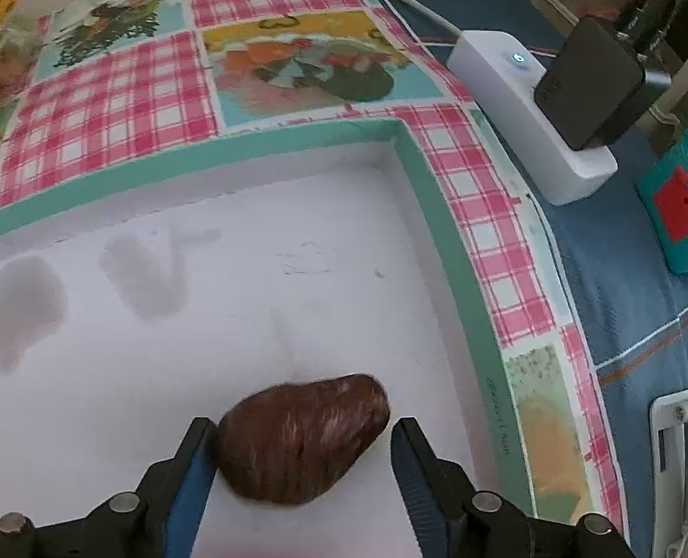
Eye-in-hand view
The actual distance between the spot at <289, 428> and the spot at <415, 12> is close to 289 mm.
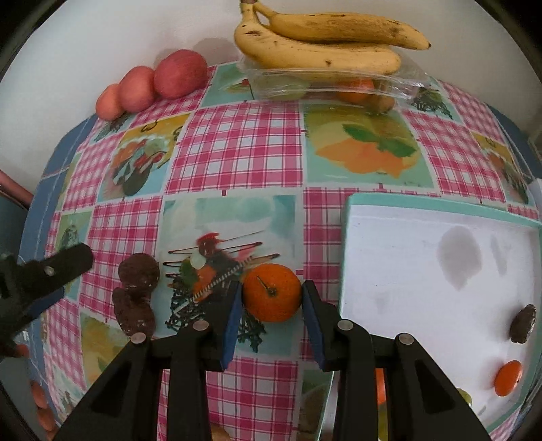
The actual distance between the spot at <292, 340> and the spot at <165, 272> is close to 111 mm.
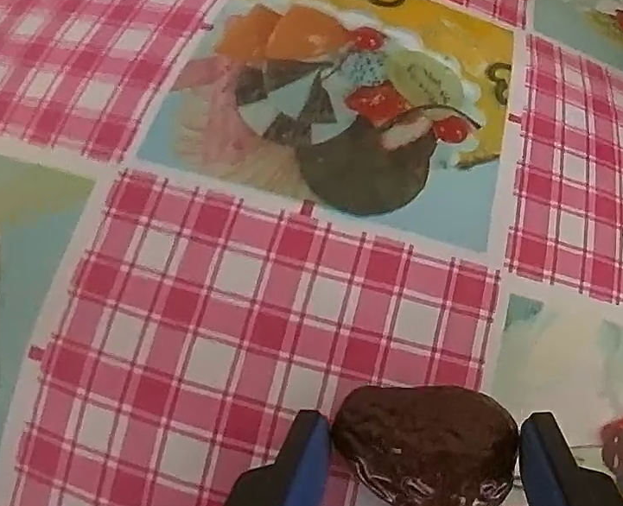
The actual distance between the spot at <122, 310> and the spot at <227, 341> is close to 32 mm.
